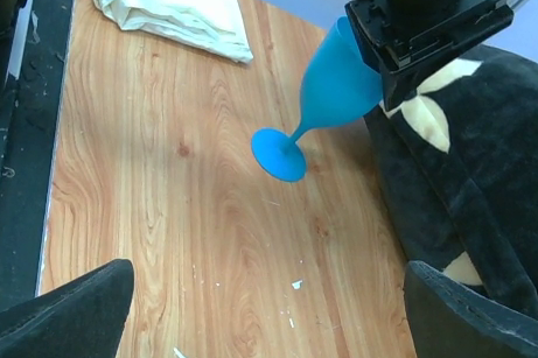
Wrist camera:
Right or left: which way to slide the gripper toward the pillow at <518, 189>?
Pretty sure it's right.
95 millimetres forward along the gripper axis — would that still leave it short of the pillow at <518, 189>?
yes
